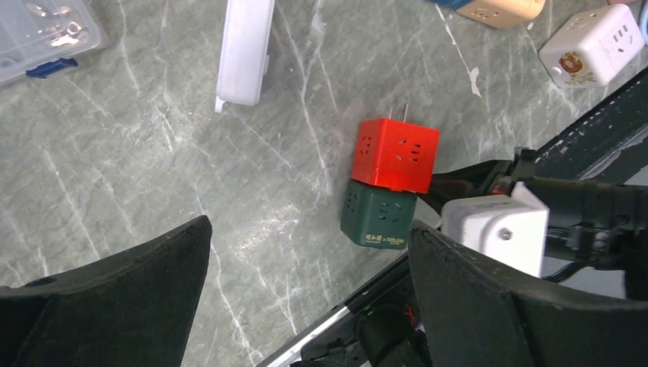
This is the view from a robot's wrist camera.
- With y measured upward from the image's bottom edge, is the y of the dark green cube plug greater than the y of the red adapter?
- No.
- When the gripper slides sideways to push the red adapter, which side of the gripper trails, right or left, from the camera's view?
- Left.
